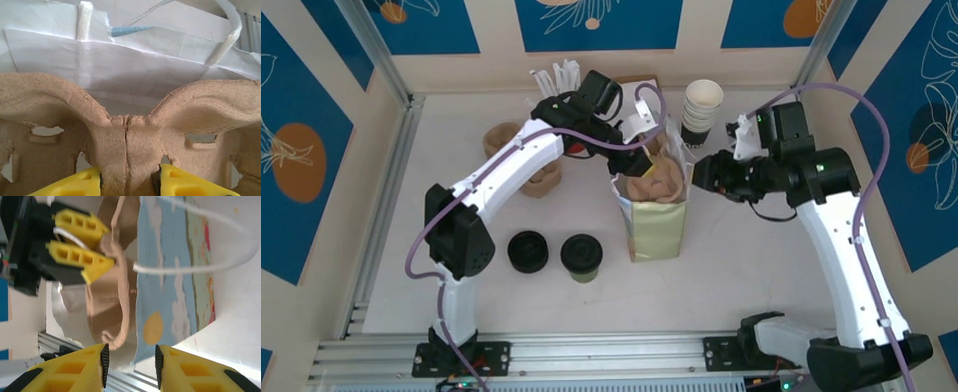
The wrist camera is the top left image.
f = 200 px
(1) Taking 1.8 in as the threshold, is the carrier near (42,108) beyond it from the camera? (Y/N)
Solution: Y.
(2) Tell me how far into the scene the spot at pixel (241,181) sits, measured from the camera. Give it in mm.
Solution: 125 mm.
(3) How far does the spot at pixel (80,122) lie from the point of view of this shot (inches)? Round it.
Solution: 4 in.
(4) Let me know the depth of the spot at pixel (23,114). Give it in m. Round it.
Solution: 0.09 m.
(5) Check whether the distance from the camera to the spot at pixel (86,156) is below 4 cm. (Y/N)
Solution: N.
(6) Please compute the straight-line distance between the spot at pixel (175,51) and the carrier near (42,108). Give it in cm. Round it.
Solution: 7 cm.
